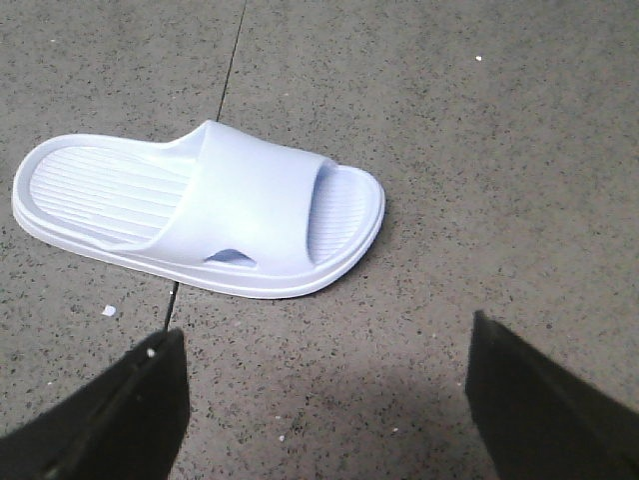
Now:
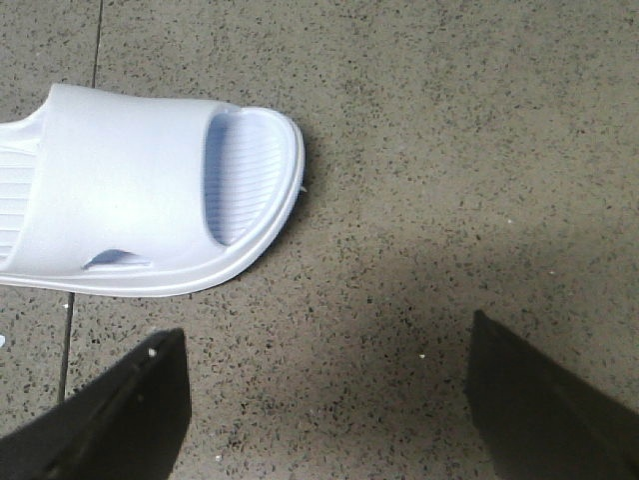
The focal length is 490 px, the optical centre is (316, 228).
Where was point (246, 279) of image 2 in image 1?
[320, 297]
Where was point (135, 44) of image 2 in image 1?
[252, 105]
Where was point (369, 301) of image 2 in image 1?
[419, 332]
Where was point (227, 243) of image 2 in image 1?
[315, 263]
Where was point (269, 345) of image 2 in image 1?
[333, 353]
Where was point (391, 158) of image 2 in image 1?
[446, 225]
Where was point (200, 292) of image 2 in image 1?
[281, 300]
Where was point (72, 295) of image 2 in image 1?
[176, 284]
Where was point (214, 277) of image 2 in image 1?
[297, 289]
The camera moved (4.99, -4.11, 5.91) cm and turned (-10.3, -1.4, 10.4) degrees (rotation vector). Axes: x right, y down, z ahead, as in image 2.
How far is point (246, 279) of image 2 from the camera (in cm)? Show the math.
In image 1: (320, 297)
Lens distortion: small
With the camera's turn undone = (320, 297) rotated by (10.3, 1.4, -10.4) degrees = (336, 206)
Disparity in x = 336 - 246 = 90 px
Pixels from centre = 336 - 316 = 20 px
Depth = (focal length · move right - pixels from centre · move ahead) / disparity = (490 · 4.99 - 20 · 5.91) / 90 = (2445.1 - 118.2) / 90 = 2326.9 / 90 = 25.9 cm
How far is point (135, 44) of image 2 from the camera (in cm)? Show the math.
In image 1: (252, 105)
Lens distortion: small
With the camera's turn undone = (252, 105) rotated by (10.3, 1.4, -10.4) degrees = (230, 21)
Disparity in x = 230 - 135 = 95 px
Pixels from centre = 230 - 316 = -86 px
Depth = (focal length · move right - pixels from centre · move ahead) / disparity = (490 · 4.99 - (-86) · 5.91) / 95 = (2445.1 - (-508.26)) / 95 = 2953.36 / 95 = 31.1 cm
